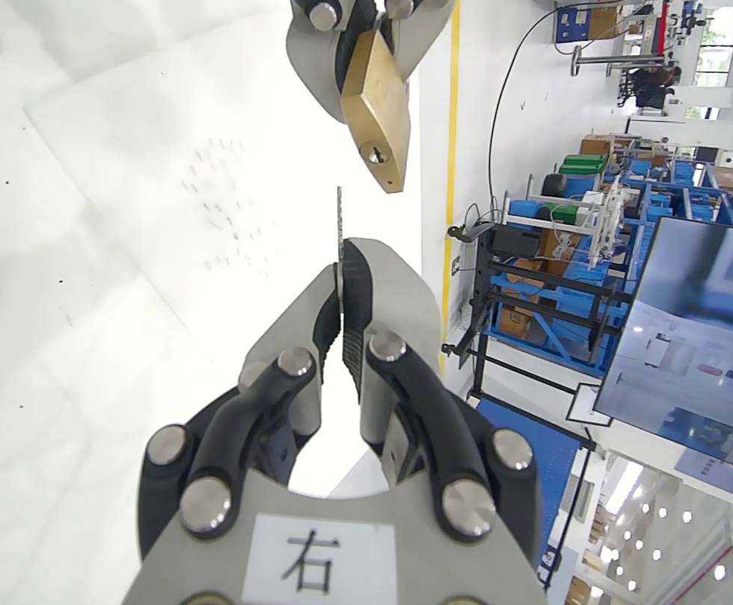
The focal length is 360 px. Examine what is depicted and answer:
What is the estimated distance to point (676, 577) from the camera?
18.379 ft

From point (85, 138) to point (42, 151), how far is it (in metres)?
0.025

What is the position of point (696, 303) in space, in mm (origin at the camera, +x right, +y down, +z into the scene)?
(1625, 9, 1801)

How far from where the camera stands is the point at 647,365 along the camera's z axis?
2.136 metres

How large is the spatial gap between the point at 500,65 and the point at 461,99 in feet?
1.932

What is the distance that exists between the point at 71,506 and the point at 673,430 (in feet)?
9.659

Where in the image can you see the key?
(338,214)

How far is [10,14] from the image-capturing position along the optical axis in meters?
0.134

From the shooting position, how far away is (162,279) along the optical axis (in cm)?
25.4

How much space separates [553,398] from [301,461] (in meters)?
3.224

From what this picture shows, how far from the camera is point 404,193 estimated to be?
474 mm

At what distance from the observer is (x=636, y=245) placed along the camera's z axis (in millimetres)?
3735

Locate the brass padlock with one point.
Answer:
[377,110]

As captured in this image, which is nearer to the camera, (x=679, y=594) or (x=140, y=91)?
(x=140, y=91)

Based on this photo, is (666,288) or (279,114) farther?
(666,288)

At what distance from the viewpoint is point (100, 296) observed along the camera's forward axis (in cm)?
22.5

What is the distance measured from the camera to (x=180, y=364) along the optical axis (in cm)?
29.4

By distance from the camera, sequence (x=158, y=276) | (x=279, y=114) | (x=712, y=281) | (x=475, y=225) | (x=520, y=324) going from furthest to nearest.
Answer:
(x=520, y=324), (x=475, y=225), (x=712, y=281), (x=279, y=114), (x=158, y=276)

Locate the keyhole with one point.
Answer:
(375,152)

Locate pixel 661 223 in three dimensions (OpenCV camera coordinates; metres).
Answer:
(1.415, -0.375, 1.726)
